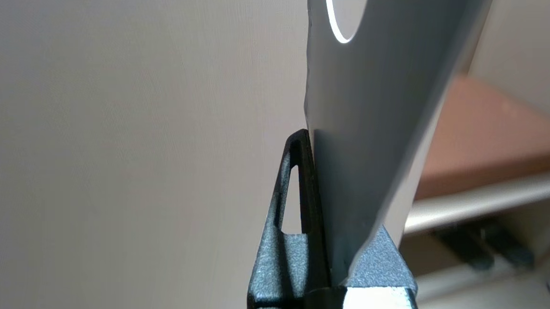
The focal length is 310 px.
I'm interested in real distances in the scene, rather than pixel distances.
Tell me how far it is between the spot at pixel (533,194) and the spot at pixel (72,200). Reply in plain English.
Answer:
The spot at pixel (533,194) and the spot at pixel (72,200) are 917 millimeters apart.
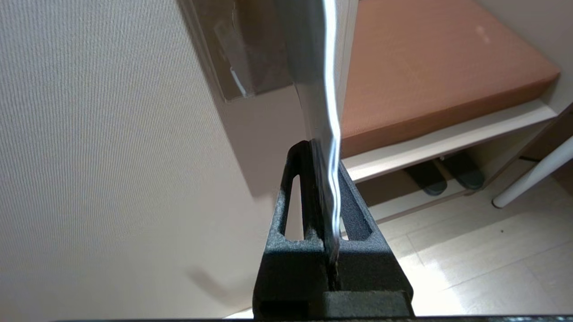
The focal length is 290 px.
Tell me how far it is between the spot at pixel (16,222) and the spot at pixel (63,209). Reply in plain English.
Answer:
The spot at pixel (16,222) and the spot at pixel (63,209) are 36 millimeters apart.
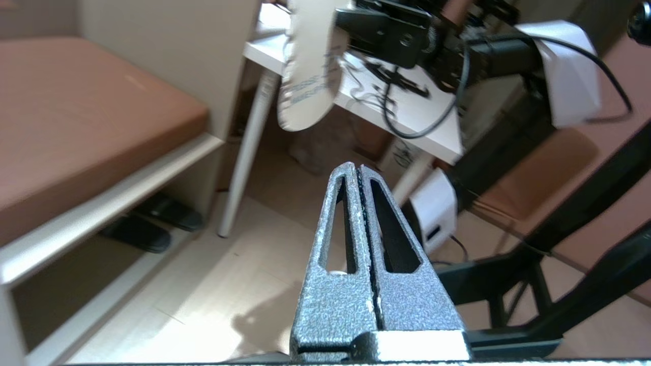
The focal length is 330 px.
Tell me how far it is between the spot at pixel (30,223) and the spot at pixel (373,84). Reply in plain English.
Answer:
The spot at pixel (30,223) and the spot at pixel (373,84) are 804 millimeters apart.
